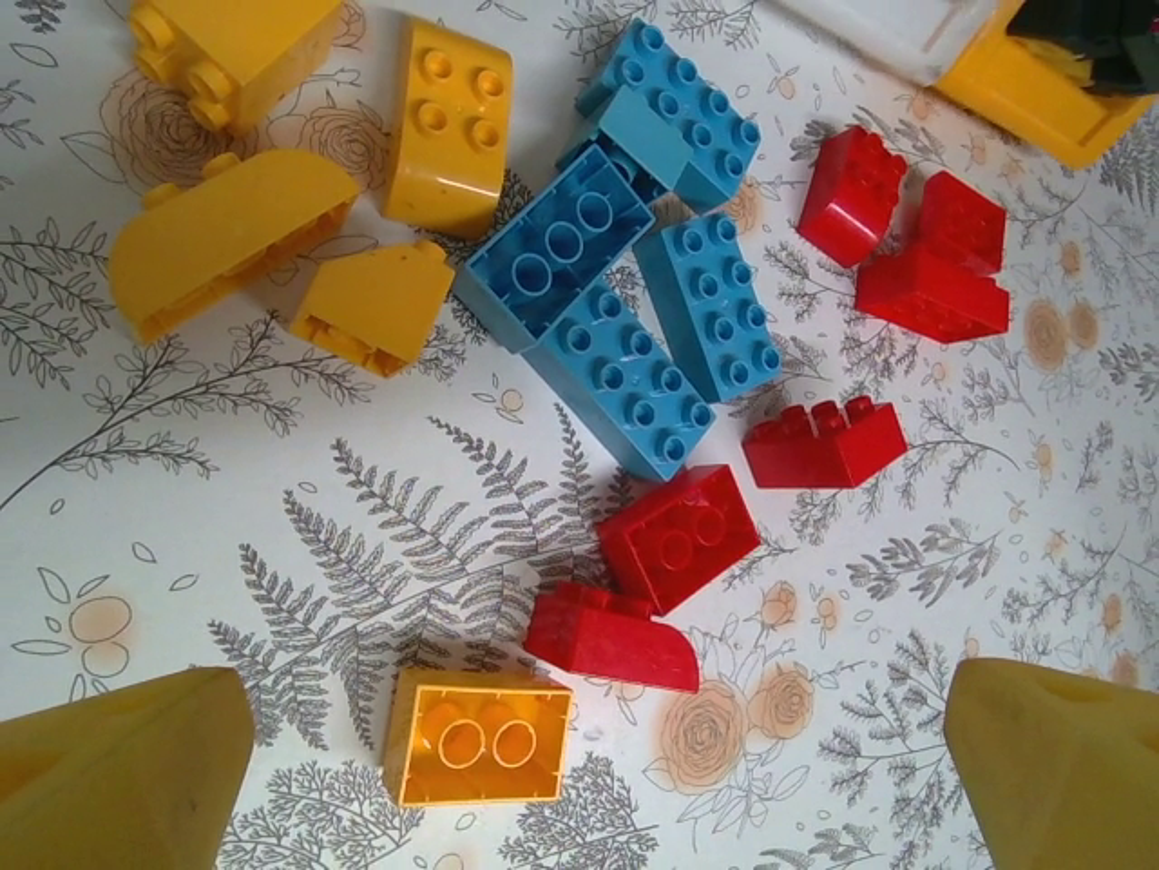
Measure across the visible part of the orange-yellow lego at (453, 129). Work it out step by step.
Physical span: about 3.3 cm
Edges: (393, 123), (507, 135)
Span in the image = sqrt((507 - 393)^2 + (135 - 123)^2) = 115 px
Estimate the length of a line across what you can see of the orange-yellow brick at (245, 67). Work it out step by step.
Physical span: about 4.6 cm
Edges: (138, 67), (319, 67)
Span in the image = 319 - 138 = 181 px
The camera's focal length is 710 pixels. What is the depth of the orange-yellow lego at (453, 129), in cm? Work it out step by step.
Distance from the camera = focal length * physical span / span in the image = 710 * 3.3 / 115 = 20.4 cm
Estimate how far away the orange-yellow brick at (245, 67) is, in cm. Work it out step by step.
Distance from the camera = focal length * physical span / span in the image = 710 * 4.6 / 181 = 18.0 cm
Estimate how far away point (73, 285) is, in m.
0.176
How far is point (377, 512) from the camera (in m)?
0.208
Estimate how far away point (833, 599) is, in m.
0.293
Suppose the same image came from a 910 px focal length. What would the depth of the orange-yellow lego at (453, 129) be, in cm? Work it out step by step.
Distance from the camera = focal length * physical span / span in the image = 910 * 3.3 / 115 = 26.1 cm
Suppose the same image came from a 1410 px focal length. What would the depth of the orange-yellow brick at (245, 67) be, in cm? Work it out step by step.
Distance from the camera = focal length * physical span / span in the image = 1410 * 4.6 / 181 = 35.8 cm
